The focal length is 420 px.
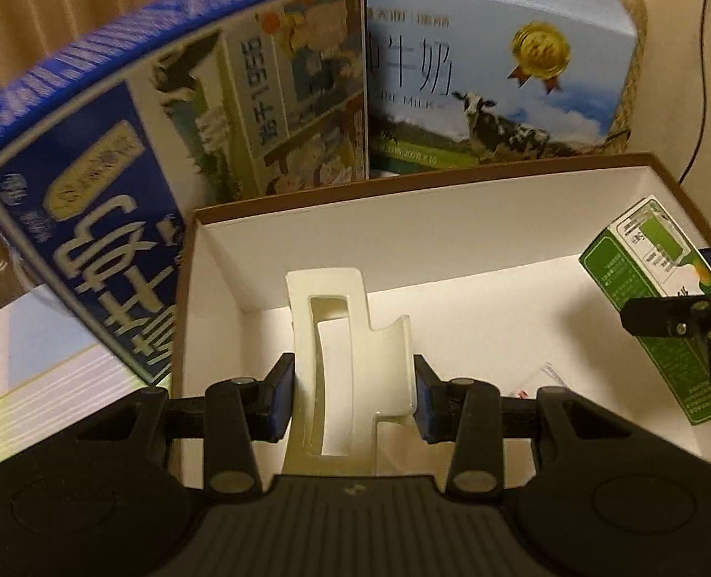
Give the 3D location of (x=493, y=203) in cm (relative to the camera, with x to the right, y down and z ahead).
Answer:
(9.5, -5.8, 27.2)

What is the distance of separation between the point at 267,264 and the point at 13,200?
0.18 meters

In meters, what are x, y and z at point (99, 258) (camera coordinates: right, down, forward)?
(-0.143, -0.015, 0.201)

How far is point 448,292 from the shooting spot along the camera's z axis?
1.094ft

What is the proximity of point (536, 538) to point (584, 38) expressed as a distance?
31.9 cm

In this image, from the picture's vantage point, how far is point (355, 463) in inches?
5.29

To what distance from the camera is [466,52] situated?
28.5 cm

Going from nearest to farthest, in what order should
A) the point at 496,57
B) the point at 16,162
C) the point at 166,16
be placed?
1. the point at 16,162
2. the point at 166,16
3. the point at 496,57

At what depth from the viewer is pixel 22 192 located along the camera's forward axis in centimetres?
14.3

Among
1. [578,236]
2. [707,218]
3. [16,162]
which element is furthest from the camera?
[707,218]

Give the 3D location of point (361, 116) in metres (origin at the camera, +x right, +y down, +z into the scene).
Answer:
(0.005, -0.145, 0.331)

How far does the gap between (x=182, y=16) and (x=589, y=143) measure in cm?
31.7

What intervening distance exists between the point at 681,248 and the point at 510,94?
195 millimetres

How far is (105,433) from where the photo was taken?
77 millimetres

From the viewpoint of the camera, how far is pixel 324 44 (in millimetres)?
249

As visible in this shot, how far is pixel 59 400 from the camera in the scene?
0.29 meters

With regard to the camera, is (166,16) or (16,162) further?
(166,16)

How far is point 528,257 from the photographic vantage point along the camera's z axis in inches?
13.08

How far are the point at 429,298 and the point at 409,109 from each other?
0.17 meters

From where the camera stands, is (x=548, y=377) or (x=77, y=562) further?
(x=548, y=377)

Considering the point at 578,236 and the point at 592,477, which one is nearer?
the point at 592,477

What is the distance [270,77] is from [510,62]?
7.34 inches

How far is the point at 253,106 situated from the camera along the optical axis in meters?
0.23
